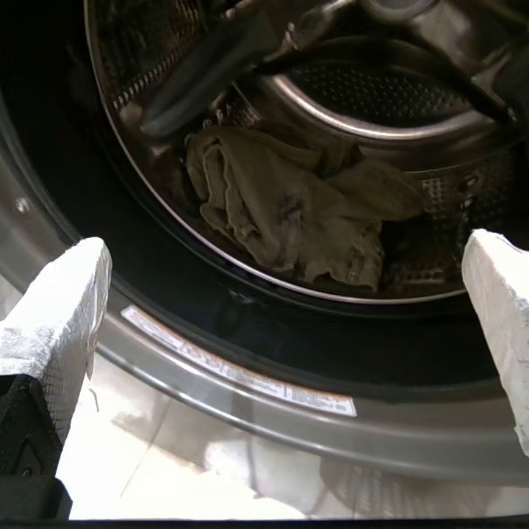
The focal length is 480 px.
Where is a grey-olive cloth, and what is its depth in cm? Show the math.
Position in the image: (297, 203)
Edge pixels: (187, 158), (379, 232)
Size in pixels = √((379 - 187)² + (232 - 158)²) = 206 px
True size ≈ 25.2 cm
Distance = focal length × true size / size in pixels = 480 × 25.2 / 206 = 58.7 cm
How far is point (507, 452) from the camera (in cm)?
37.9
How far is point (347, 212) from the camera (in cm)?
59.0
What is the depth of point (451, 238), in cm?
58.8
